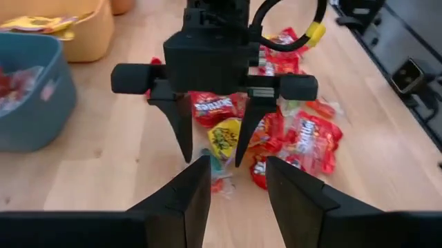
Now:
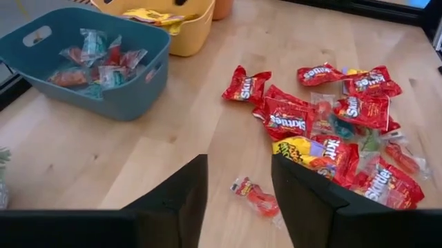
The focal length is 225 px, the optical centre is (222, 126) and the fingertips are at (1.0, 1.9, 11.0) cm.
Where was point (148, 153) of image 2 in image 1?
[73, 177]
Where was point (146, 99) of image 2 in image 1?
[54, 119]
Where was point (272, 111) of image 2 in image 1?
[196, 100]
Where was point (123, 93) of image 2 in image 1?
[15, 119]
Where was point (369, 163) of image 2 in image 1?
[294, 120]
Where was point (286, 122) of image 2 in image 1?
[212, 105]
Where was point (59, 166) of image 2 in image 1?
out of view
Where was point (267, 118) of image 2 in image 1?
[193, 107]
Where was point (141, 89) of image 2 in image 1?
[41, 109]
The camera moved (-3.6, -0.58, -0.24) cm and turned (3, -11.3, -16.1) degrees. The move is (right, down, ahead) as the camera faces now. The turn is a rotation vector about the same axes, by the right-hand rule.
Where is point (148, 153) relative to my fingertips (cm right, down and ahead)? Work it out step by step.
In image 1: (73, 177)
Lens distortion: small
Without the rotation = (73, 177) rotated by (-3, 11.3, 16.1) degrees = (120, 150)
Disparity in x = 120 - 148 = -28 px
Pixels from centre = 120 - 222 = -102 px
Depth = (focal length * move right - pixels from centre * move ahead) / disparity = (225 * (-3.6) - (-102) * (-0.24)) / (-28) = (-810 - 24.48) / (-28) = -834.48 / (-28) = 29.8 cm
Right of the camera: about -10.0 cm
Down from the camera: about 3.7 cm
From the fingertips = (right, down, depth) - fingertips = (-10.0, 3.7, 29.8) - (1.0, 1.9, 11.0) = (-11.0, 1.8, 18.8) cm
Would closing now pinch that exact spot? no
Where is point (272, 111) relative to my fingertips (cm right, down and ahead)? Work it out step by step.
In image 1: (196, 100)
Lens distortion: small
Without the rotation = (196, 100) rotated by (-3, 11.3, 16.1) degrees = (247, 112)
Disparity in x = 247 - 272 = -25 px
Pixels from centre = 247 - 222 = 25 px
Depth = (focal length * move right - pixels from centre * move ahead) / disparity = (225 * (-3.6) - 25 * (-0.24)) / (-25) = (-810 - (-6)) / (-25) = -804 / (-25) = 32.2 cm
Right of the camera = (x - centre x) * depth / focal length = (272 - 222) * 32.2 / 225 = 7.2 cm
Down from the camera = (y - centre y) * depth / focal length = (111 - 126) * 32.2 / 225 = -2.1 cm
From the fingertips = (right, down, depth) - fingertips = (7.2, -2.1, 32.2) - (1.0, 1.9, 11.0) = (6.2, -4.0, 21.2) cm
Would closing now pinch that exact spot? no
